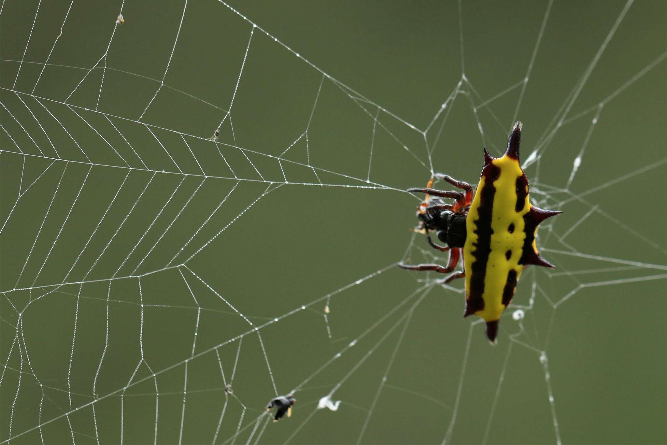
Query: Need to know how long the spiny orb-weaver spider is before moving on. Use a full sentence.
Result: The real-world length of the spiny orb-weaver spider comes to approximately 1.1cm.
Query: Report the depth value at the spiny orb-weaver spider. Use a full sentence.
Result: The distance between the camera and the spiny orb-weaver spider comes out to 4.0cm.
